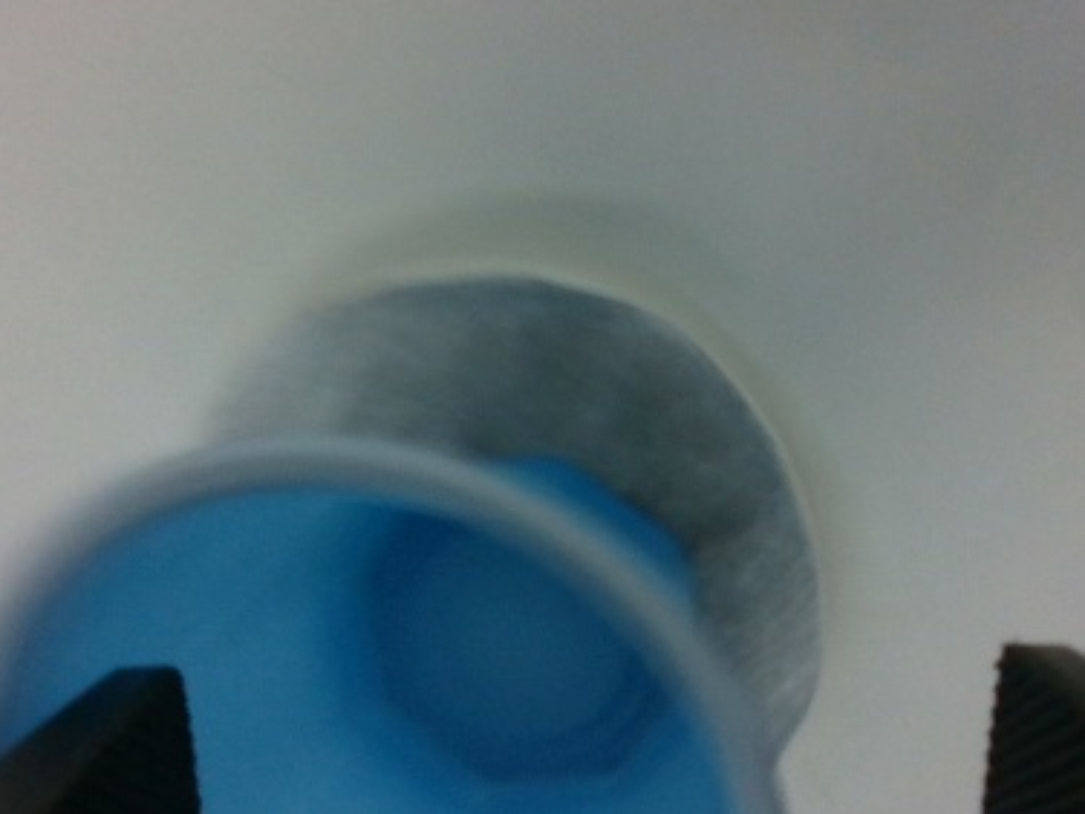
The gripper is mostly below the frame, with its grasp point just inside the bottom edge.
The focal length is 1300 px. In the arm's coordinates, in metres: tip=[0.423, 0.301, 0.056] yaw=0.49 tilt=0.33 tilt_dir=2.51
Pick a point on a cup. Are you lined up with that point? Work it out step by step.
Cup: at (457, 650)
Spot straight below the gripper: (645, 683)
Error right in the image ≈ -0.025 m
Error up in the image ≈ 0.004 m
Image right, in the arm's axes = (cos(yaw), sin(yaw)) = (cos(0.49), sin(0.49)) = (0.882, 0.471)
Image up, in the arm's axes = (-sin(yaw), cos(yaw)) = (-0.471, 0.882)
Move = error right × image right + error up × image up = -0.025 × (0.882, 0.471) + 0.004 × (-0.471, 0.882) = (-0.024, -0.008) m
Goal = tip + move = (0.423, 0.301) + (-0.024, -0.008) = (0.399, 0.293) m
Distance to move = √((-0.024)² + (-0.008)²) = 0.025 m
Lined up (within 0.02 m)? 0.025 ≥ 0.02, so no
